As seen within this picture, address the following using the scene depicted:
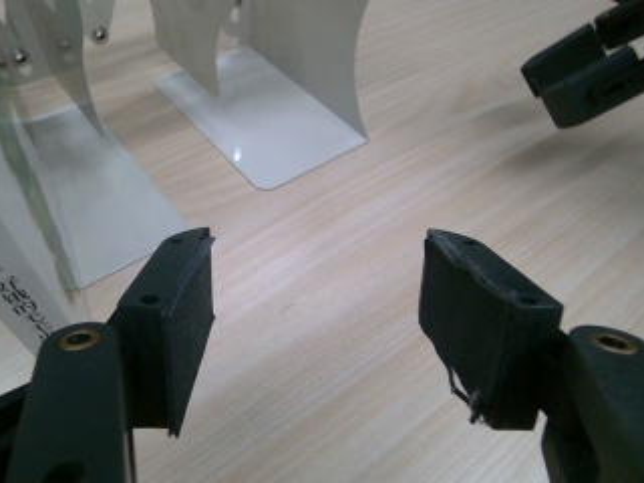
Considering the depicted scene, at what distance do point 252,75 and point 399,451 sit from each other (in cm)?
26.2

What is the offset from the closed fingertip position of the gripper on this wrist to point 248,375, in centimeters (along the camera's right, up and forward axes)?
(-3.0, -4.9, 6.8)

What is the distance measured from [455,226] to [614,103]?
0.312 feet

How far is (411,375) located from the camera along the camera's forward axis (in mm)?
193

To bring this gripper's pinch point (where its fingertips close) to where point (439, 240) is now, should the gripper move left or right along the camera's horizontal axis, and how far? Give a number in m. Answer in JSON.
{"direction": "right", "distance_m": 0.027}

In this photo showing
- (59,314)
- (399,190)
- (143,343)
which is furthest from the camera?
(399,190)

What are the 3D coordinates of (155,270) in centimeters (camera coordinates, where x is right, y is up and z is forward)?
(-3.3, -0.6, 8.3)

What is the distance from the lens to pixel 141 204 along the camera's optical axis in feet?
0.75

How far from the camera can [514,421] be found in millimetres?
82

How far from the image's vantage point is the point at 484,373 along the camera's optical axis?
0.08m

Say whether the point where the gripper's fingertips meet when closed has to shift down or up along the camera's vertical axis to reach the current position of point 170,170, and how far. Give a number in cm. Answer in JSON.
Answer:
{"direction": "up", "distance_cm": 4.9}

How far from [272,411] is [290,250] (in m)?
0.08

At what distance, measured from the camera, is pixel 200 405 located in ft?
0.56

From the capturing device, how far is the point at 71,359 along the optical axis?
6.0cm

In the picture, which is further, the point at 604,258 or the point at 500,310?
the point at 604,258

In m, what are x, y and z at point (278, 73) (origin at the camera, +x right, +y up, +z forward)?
(-0.033, 0.125, 0.322)

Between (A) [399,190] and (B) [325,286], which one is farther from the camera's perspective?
(A) [399,190]

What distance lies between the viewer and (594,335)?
0.240 ft

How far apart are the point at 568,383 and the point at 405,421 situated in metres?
0.12

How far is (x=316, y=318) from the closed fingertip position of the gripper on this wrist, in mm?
94

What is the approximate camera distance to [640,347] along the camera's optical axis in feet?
0.23

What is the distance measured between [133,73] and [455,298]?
0.30m

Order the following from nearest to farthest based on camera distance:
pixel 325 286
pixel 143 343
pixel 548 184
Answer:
pixel 143 343 → pixel 325 286 → pixel 548 184

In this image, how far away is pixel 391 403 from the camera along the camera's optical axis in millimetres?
184

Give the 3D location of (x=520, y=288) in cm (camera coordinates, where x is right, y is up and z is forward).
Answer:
(3.5, -0.8, 8.0)

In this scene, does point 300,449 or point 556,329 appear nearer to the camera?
point 556,329

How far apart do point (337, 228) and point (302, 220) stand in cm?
1.9
